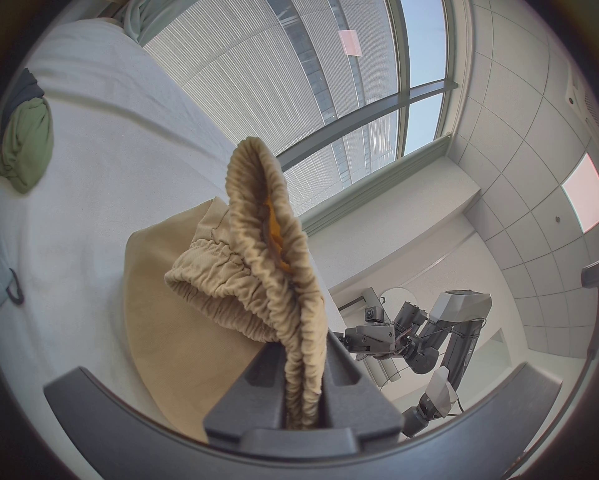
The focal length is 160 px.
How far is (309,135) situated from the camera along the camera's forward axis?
1278mm

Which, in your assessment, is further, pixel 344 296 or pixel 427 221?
pixel 344 296

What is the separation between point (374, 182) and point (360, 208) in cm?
42.0

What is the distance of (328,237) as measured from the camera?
2.156 metres

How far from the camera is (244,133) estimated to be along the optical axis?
1052 mm

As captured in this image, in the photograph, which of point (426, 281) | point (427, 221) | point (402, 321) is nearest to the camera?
point (402, 321)

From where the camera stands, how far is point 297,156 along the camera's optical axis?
1.284 meters

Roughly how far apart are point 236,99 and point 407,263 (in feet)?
9.820

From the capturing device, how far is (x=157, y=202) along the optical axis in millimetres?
219

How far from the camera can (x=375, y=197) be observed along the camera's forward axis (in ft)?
6.741

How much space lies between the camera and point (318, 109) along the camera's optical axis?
109.3 cm

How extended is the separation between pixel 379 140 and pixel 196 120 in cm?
178.8

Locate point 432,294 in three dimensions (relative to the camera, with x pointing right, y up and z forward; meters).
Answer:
(2.172, -0.878, 2.086)

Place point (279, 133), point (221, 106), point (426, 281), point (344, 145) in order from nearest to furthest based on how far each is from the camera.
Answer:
point (221, 106), point (279, 133), point (344, 145), point (426, 281)

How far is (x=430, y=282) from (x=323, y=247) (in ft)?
6.242

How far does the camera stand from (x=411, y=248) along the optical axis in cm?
233.1

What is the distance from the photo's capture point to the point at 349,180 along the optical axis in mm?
1881

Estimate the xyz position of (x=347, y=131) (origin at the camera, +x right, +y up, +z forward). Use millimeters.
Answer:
(417, 941, 1208)

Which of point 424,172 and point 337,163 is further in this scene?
point 424,172

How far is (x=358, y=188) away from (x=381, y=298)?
1.752m

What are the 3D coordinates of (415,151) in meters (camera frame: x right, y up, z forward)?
(1.504, 1.142, 1.645)

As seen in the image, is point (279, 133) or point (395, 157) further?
point (395, 157)

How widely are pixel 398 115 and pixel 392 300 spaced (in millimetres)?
2557
